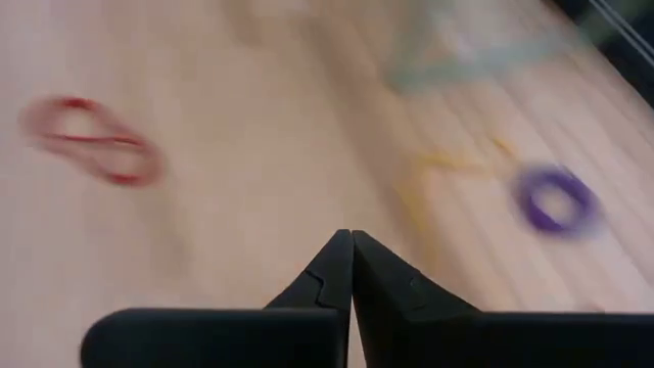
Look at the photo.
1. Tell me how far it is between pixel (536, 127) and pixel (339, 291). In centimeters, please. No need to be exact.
It comes to 25 cm.
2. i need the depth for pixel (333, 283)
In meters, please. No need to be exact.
Estimated at 0.07 m.
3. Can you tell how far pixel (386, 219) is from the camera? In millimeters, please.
The depth is 195 mm.
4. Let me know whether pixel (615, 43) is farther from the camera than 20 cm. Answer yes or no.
Yes
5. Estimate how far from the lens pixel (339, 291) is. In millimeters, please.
About 65 mm from the camera.
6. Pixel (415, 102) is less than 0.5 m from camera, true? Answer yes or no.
Yes
